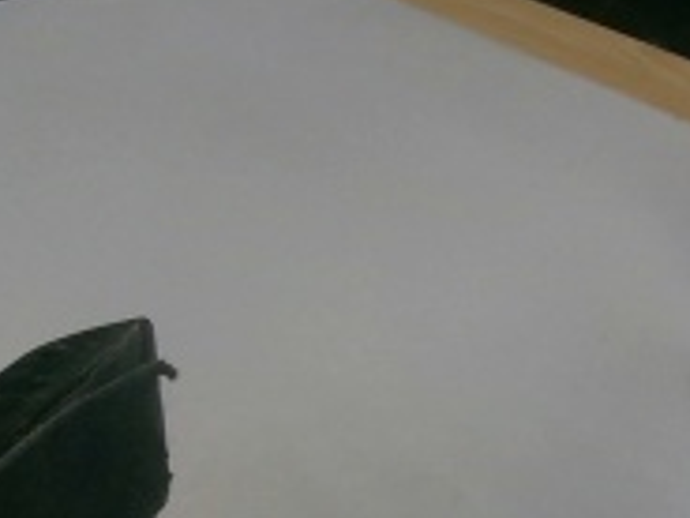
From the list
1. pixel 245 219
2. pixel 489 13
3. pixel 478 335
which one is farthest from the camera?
pixel 489 13

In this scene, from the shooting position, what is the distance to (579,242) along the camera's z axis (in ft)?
1.125

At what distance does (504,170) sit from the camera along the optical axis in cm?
38.7

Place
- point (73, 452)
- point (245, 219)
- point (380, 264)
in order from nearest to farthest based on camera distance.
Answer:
point (73, 452)
point (380, 264)
point (245, 219)

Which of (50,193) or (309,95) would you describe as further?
(309,95)

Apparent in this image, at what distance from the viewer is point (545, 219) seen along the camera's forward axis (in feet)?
1.170

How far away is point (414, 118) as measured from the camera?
427 mm

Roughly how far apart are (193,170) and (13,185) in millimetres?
81

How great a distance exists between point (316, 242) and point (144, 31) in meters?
0.233

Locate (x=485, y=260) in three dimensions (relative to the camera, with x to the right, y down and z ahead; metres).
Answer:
(0.060, 0.001, 0.340)

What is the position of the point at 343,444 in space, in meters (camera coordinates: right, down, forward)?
(0.000, 0.063, 0.275)

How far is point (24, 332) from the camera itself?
1.088 ft

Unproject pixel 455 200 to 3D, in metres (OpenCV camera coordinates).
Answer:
(0.051, -0.026, 0.371)

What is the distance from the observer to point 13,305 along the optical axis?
0.343m

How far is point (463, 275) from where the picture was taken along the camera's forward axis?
333 millimetres

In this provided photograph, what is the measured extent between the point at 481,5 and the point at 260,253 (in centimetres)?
31.2

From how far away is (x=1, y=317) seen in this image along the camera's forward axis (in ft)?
1.112

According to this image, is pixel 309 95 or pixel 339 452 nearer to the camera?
pixel 339 452

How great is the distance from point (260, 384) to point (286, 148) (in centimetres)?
15.3

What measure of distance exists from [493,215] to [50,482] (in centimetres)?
30.6

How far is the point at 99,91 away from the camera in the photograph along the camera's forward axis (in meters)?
0.468

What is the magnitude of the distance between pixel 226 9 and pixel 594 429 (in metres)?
0.380
